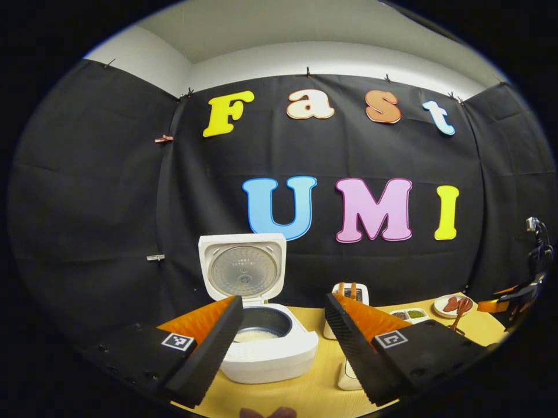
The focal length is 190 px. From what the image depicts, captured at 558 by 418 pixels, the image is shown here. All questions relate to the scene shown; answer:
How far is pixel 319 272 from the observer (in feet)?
2.457

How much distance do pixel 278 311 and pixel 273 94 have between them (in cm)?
108.6

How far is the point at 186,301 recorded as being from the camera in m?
0.837

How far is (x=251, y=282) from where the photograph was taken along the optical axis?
504mm

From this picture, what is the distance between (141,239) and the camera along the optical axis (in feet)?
2.413

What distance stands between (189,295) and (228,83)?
1.438 meters

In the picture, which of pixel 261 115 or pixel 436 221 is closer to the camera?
pixel 436 221

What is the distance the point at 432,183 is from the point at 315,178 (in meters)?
0.571

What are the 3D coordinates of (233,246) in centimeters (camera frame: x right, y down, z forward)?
(-11.7, 11.0, 46.3)

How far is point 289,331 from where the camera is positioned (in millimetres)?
353

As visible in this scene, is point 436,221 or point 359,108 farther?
point 359,108

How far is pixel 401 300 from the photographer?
0.647 meters

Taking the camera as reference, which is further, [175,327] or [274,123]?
[274,123]

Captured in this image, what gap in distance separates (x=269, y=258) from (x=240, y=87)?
104.8cm

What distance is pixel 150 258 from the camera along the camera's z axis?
0.752 m

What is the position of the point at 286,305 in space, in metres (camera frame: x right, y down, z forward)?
(0.037, 0.518, 0.769)

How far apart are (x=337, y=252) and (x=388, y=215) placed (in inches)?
11.21

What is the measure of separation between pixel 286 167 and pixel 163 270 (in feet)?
2.906

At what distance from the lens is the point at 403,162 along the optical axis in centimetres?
68.1

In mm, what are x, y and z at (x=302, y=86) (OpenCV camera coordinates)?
(126, -751, 790)

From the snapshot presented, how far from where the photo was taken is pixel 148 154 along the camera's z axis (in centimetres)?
78.3
